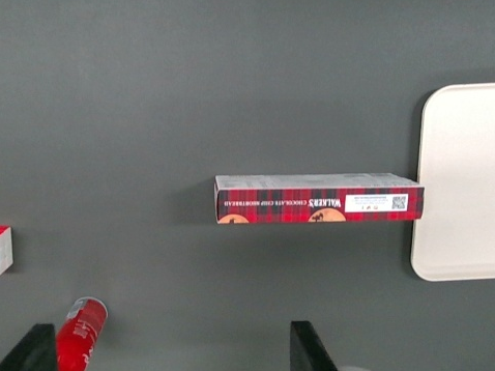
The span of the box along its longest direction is 0.238 m.
